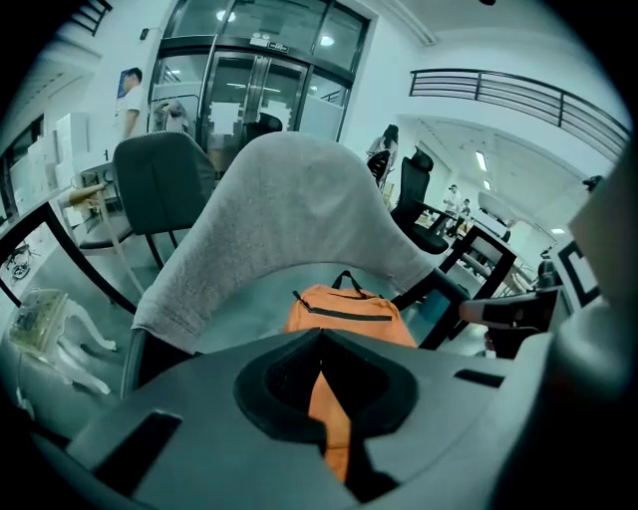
direct distance the backpack @ (343, 305)–the spot at (212, 251) - 9.7 inches
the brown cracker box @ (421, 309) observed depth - no brown cracker box visible
the spot at (207, 139) / the spot at (412, 249) distance - 121.4 inches
the spot at (411, 138) camera distance - 115.5 inches
